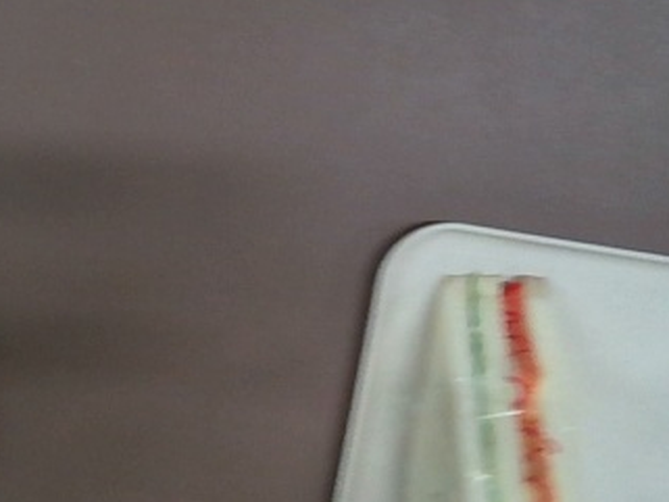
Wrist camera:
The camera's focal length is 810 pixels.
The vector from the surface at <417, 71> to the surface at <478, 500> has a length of two hundred four millimetres.
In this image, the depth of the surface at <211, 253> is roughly four hundred three millimetres.
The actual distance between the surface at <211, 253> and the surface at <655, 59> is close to two hundred thirty-two millimetres.
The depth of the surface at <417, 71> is three hundred ninety-eight millimetres.
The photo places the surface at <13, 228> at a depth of three hundred ninety-two millimetres.
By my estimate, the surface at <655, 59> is four hundred six millimetres from the camera.
